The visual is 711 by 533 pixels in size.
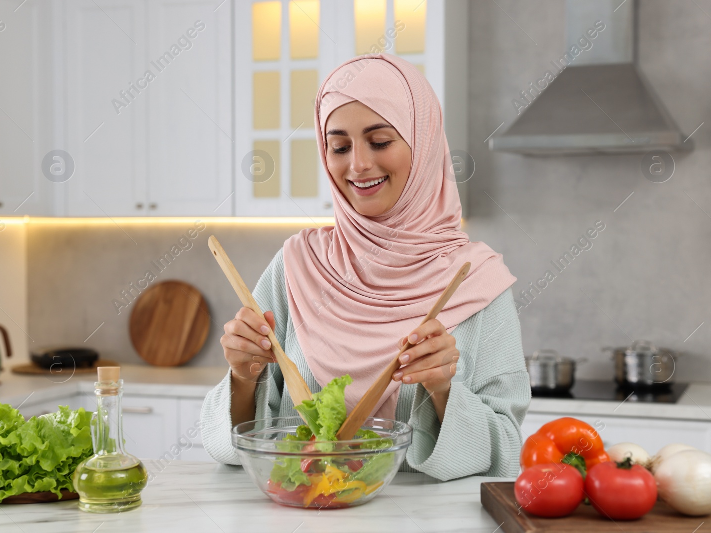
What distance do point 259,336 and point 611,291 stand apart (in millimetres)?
2107

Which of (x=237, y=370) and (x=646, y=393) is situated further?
(x=646, y=393)

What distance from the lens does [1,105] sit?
115 inches

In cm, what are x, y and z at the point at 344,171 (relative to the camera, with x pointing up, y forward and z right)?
(17, 136, -2)

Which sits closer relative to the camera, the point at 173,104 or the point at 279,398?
the point at 279,398

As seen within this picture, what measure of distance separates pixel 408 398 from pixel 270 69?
6.17ft

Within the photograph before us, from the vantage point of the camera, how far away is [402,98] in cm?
141

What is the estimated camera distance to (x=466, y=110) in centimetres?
304

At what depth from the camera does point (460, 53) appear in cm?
294

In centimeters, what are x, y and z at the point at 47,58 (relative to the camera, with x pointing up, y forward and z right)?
(83, 310, -123)

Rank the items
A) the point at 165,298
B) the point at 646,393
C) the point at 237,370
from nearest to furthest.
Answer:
the point at 237,370 < the point at 646,393 < the point at 165,298

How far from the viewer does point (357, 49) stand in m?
2.79

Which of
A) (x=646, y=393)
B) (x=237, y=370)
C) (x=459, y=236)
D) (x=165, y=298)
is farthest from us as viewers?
(x=165, y=298)

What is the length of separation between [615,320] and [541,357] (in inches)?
18.2

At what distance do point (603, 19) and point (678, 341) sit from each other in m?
1.21

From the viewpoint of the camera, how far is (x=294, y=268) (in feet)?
4.83

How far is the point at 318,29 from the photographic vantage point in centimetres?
283

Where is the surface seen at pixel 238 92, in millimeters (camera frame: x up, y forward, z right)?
(655, 2912, -441)

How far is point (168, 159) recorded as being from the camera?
118 inches

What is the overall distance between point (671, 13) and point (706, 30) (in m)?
0.14

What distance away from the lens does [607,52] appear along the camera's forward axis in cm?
282

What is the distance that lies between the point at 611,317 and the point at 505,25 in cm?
120

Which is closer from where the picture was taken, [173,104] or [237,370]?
[237,370]
